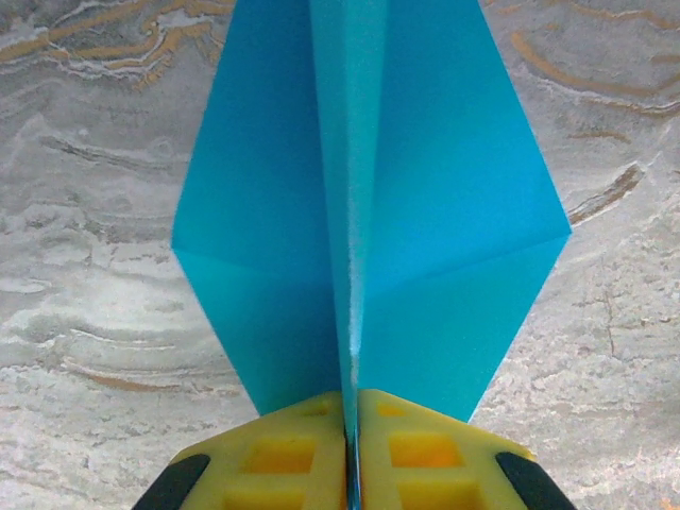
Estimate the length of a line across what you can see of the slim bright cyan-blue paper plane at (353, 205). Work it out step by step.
True size ~ 7.9 cm
Edge pixels: (181, 199), (563, 213)
Size in the image = sqrt((563 - 181)**2 + (213 - 199)**2) = 382 px
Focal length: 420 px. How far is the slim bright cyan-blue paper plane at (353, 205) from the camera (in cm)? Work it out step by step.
Depth = focal length * true size / size in the image = 420 * 7.9 / 382 = 8.7 cm
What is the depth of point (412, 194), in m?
0.08
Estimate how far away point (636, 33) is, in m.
0.10
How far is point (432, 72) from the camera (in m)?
0.08
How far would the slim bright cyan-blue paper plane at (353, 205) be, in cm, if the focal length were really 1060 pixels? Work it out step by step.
Depth = focal length * true size / size in the image = 1060 * 7.9 / 382 = 21.9 cm
